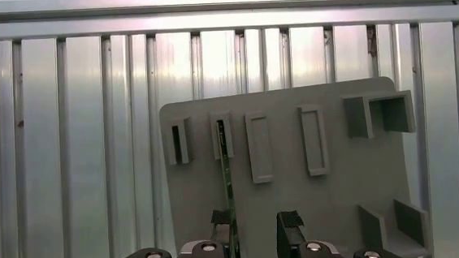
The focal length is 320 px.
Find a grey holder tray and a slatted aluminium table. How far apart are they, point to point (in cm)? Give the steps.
Grey holder tray: pixel (333, 203), depth ≈ 27.6 cm
Slatted aluminium table: pixel (74, 170), depth ≈ 28.1 cm
Difference in the image plane ≈ 22.8 cm
Depth difference = 28.1 - 27.6 = 0.5 cm
Distance = √(difference in the image plane² + depth difference²) = √(22.8² + 0.5²) = 22.8 cm
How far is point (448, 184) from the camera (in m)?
0.285
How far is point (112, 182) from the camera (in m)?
0.282
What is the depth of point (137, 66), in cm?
28.6
